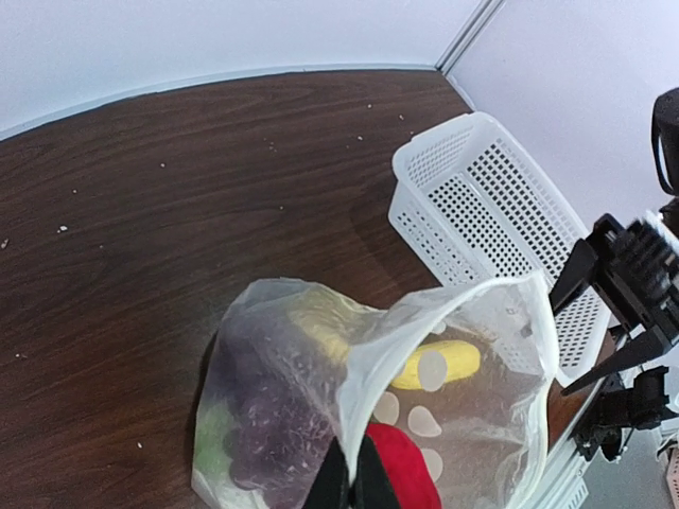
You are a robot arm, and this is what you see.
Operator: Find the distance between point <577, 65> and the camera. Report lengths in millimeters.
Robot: 504 mm from the camera.
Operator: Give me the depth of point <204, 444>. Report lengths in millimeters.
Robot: Looks like 263 mm.
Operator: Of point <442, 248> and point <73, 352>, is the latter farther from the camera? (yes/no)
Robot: No
